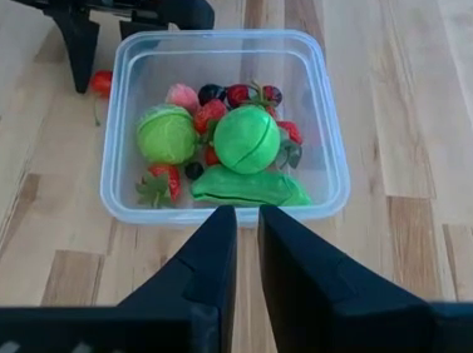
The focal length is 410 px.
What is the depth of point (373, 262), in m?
0.315
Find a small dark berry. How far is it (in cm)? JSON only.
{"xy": [193, 170], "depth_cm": 33.8}
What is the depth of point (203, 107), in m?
0.348
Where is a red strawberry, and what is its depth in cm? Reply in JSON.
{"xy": [159, 187], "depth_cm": 33.2}
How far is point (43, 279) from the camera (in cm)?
30.7
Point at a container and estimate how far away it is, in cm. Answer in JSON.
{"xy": [193, 58], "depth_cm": 37.6}
